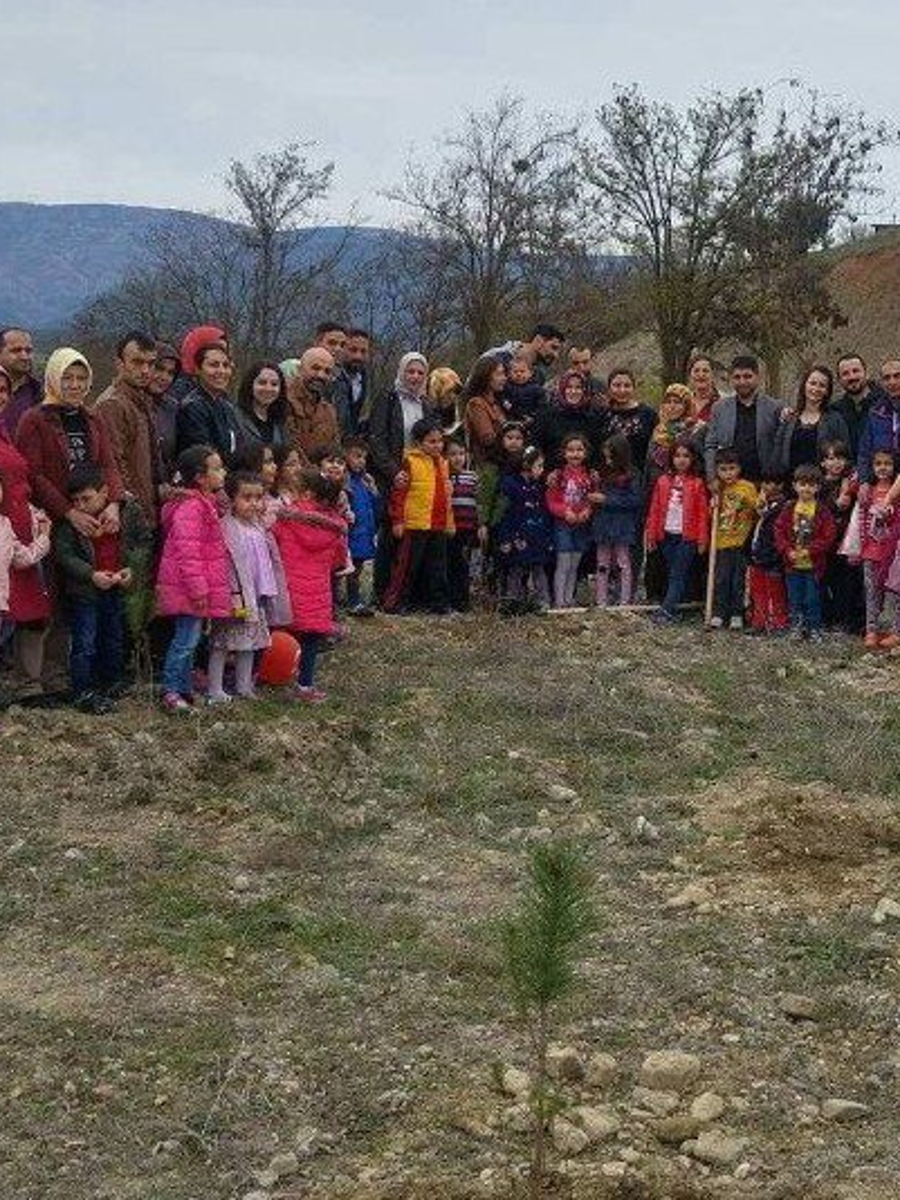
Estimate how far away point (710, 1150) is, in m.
4.074
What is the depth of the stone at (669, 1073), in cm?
451.6
